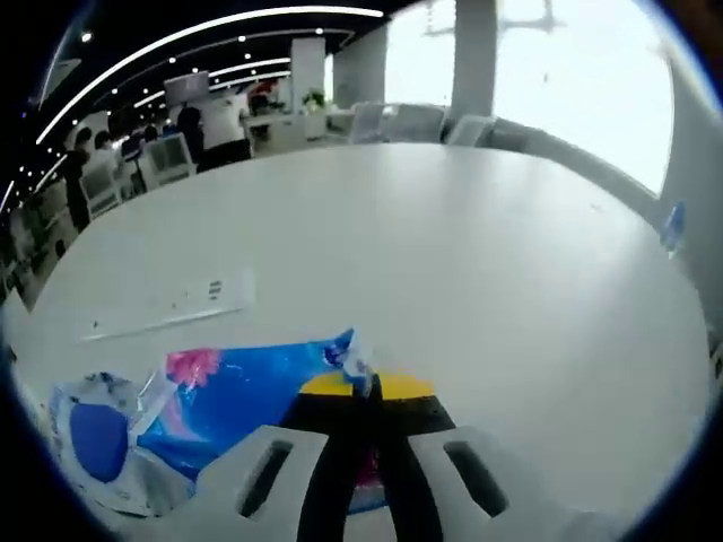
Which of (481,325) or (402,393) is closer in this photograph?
(402,393)

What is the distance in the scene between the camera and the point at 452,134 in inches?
32.14

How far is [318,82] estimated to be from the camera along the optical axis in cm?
386.5

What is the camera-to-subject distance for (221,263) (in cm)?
23.6

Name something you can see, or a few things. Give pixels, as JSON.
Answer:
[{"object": "blue packet", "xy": [243, 395]}]

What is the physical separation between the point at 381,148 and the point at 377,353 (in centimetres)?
67.3

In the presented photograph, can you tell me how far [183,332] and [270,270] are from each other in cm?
10.8

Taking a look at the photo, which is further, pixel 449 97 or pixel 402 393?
pixel 449 97

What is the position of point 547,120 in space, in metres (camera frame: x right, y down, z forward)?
(1.475, -1.197, 1.258)

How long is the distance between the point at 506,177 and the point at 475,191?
0.726ft

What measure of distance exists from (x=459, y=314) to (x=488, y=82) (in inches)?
100.94

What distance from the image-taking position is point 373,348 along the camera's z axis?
16.4cm

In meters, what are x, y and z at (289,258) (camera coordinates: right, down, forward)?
(-0.081, -0.009, 0.244)

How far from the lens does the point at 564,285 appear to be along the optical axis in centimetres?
21.4

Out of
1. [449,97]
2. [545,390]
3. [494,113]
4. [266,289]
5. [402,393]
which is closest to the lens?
[402,393]

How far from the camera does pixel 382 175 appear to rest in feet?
1.51

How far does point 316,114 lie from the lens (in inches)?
92.44

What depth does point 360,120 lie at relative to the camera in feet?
6.27
